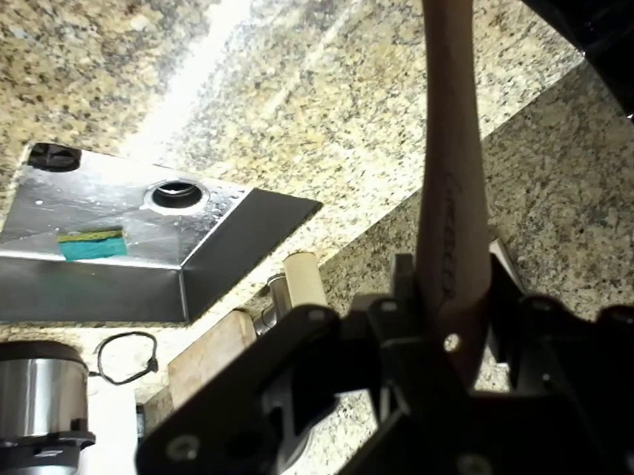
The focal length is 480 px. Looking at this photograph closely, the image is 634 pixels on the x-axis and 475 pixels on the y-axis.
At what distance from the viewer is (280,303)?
92.0 cm

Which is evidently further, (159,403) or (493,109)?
(159,403)

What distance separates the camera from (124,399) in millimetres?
1397

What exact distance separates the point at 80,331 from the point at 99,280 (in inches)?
4.53

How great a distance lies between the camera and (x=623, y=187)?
53.4cm

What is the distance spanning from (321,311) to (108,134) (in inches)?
19.63

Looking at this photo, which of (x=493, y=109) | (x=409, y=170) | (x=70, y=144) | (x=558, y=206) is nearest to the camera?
(x=70, y=144)

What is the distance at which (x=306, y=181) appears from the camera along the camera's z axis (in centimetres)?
70.1

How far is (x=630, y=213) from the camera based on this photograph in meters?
0.526

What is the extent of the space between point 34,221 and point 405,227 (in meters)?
0.665

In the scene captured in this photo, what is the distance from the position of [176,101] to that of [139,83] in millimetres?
41

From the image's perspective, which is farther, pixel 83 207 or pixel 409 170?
pixel 83 207

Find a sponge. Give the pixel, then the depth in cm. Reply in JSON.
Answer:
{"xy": [92, 247], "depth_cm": 99.8}

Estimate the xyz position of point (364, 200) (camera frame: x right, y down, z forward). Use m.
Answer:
(0.079, -0.060, 0.785)

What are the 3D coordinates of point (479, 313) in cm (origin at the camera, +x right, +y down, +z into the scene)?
(4.8, 2.3, 13.9)

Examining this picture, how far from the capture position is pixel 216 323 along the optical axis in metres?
1.123

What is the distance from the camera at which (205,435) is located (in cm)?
8.4

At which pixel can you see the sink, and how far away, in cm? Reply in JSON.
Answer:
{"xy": [131, 293], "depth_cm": 109.2}

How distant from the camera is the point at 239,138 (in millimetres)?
592
